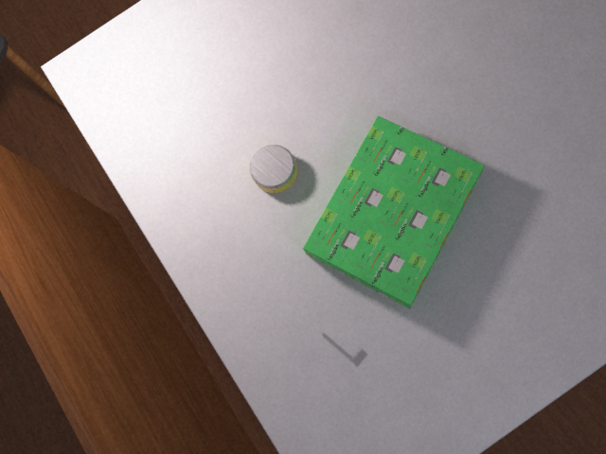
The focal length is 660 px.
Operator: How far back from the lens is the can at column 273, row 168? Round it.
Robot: The estimated depth of the can at column 273, row 168 from the camera is 47 inches.
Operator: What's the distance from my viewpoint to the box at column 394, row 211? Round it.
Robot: From the viewpoint of this photo, the box at column 394, row 211 is 44 inches away.
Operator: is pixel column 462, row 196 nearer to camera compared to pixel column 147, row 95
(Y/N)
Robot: Y.
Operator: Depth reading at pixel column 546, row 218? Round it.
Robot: The range from the camera to pixel column 546, row 218 is 45 inches.
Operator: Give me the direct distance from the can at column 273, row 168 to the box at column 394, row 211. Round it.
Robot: A string stretched from the can at column 273, row 168 to the box at column 394, row 211 would measure 9 inches.
